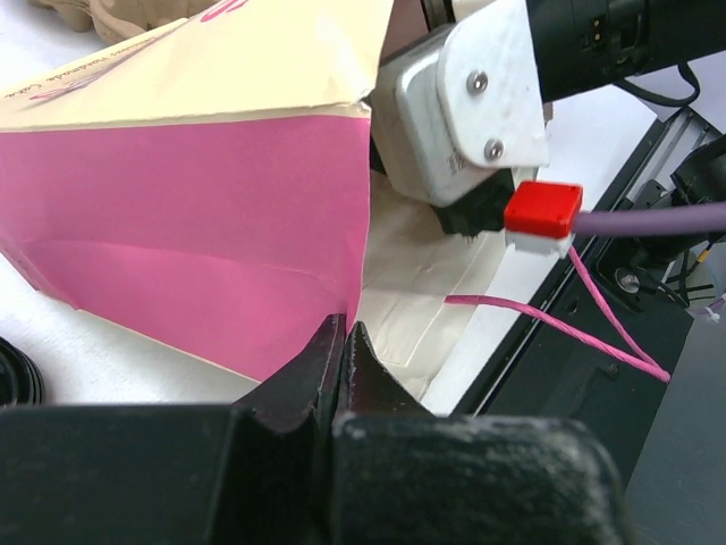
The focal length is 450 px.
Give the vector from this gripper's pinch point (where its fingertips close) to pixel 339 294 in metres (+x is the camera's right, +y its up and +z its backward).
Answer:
(-0.001, 0.012, 0.011)

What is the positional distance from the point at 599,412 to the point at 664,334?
136mm

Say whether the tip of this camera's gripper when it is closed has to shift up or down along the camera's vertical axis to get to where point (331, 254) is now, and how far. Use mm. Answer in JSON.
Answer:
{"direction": "up", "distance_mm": 24}

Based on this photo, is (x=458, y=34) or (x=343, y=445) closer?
(x=343, y=445)

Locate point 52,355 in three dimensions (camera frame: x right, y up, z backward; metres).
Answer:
(-0.204, -0.052, -0.292)

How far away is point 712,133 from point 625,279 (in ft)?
1.253

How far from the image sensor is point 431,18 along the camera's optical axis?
15.1 centimetres

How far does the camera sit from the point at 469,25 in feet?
0.353

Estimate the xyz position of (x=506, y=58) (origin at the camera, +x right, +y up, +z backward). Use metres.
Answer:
(0.038, 0.057, -0.114)

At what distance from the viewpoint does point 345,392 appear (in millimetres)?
86

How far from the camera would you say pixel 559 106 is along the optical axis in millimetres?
580

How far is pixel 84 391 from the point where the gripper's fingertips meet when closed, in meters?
0.231

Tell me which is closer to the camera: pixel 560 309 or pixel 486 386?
pixel 486 386

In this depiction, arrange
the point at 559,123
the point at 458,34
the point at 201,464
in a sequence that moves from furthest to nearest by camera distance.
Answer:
the point at 559,123
the point at 458,34
the point at 201,464

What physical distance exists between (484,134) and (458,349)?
0.286 metres

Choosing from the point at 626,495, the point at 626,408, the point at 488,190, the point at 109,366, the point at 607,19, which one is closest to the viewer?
the point at 488,190

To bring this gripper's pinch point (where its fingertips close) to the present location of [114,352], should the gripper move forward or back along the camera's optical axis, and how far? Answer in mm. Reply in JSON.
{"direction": "forward", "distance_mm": 154}

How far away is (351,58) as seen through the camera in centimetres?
9.6

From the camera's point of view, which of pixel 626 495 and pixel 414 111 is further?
pixel 626 495

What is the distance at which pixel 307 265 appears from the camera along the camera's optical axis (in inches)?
5.36

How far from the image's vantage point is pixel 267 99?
0.347 feet

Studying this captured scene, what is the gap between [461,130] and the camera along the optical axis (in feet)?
0.377

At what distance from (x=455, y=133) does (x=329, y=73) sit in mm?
37

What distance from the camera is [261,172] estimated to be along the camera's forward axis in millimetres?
120

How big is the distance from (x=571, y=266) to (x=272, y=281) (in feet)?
1.315

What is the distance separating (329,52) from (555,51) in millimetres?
115

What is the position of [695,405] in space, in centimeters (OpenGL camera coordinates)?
(32.9, -12.6, -43.2)
